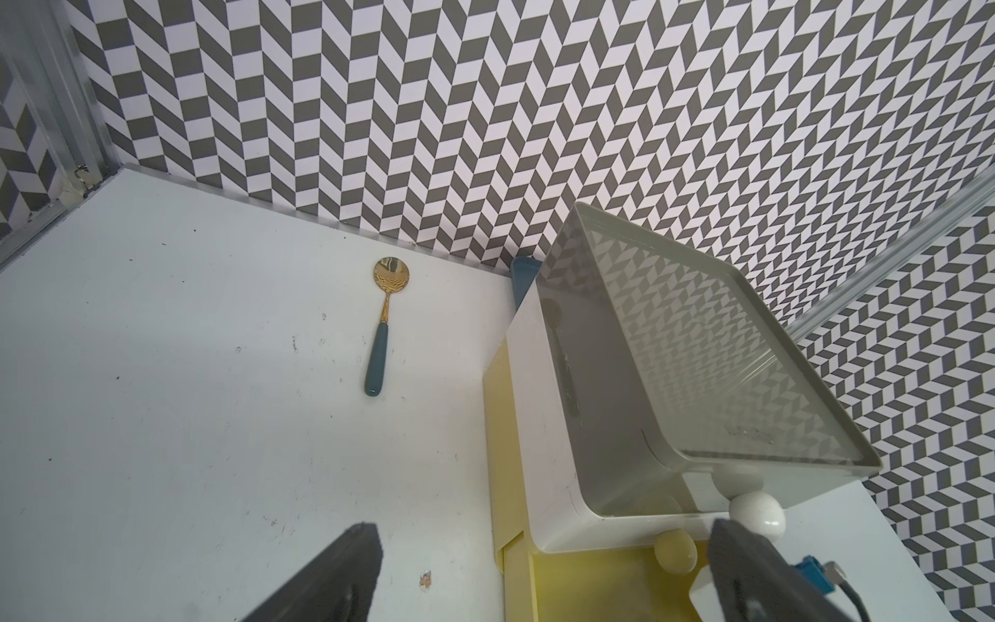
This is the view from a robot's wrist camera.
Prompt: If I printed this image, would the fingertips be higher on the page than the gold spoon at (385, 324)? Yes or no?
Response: No.

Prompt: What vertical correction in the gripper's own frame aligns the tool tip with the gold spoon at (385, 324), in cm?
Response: 8.0 down

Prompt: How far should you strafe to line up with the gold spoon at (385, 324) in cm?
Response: 15.8 to the left

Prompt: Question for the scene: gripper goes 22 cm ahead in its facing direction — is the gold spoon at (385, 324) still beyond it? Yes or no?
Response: Yes.

